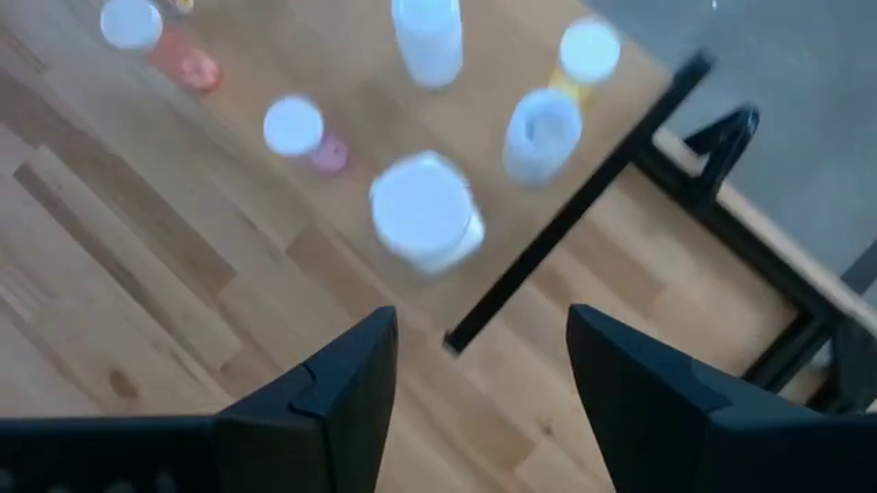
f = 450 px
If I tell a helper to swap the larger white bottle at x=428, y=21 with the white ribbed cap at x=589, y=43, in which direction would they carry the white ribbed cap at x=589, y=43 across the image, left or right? Left
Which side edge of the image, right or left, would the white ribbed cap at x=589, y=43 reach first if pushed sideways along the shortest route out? Right
